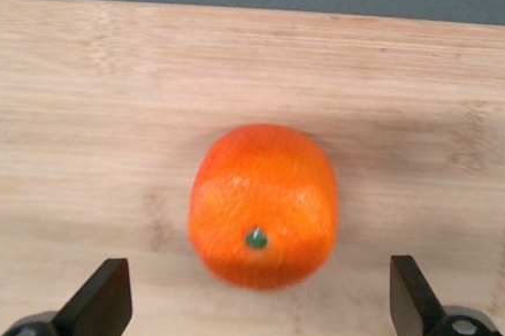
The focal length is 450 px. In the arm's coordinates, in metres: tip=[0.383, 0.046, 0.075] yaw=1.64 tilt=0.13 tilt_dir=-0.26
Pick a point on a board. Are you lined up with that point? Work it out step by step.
Board: at (81, 112)
Spot straight below the gripper: (265, 266)
Error right in the picture ≈ -0.096 m
Error up in the picture ≈ 0.054 m
Picture right, in the arm's axes = (cos(yaw), sin(yaw)) = (cos(1.64), sin(1.64)) = (-0.069, 0.998)
Picture up, in the arm's axes = (-sin(yaw), cos(yaw)) = (-0.998, -0.069)
Move = error right × picture right + error up × picture up = -0.096 × (-0.069, 0.998) + 0.054 × (-0.998, -0.069) = (-0.047, -0.100) m
New position = tip + move = (0.383, 0.046) + (-0.047, -0.100) = (0.336, -0.054) m
Length of the move = √((-0.047)² + (-0.100)²) = 0.110 m
Lined up (within 0.02 m)? 0.110 ≥ 0.02, so no
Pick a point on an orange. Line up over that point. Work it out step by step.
Orange: at (265, 188)
Spot straight below the gripper: (265, 266)
Error right in the picture ≈ 0.000 m
Error up in the picture ≈ 0.032 m
Picture right, in the arm's axes = (cos(yaw), sin(yaw)) = (cos(1.64), sin(1.64)) = (-0.069, 0.998)
Picture up, in the arm's axes = (-sin(yaw), cos(yaw)) = (-0.998, -0.069)
Move = error right × picture right + error up × picture up = 0.000 × (-0.069, 0.998) + 0.032 × (-0.998, -0.069) = (-0.032, -0.002) m
New position = tip + move = (0.383, 0.046) + (-0.032, -0.002) = (0.351, 0.044) m
Length of the move = √((-0.032)² + (-0.002)²) = 0.032 m
Already lined up (within 0.02 m)? 0.032 ≥ 0.02, so no
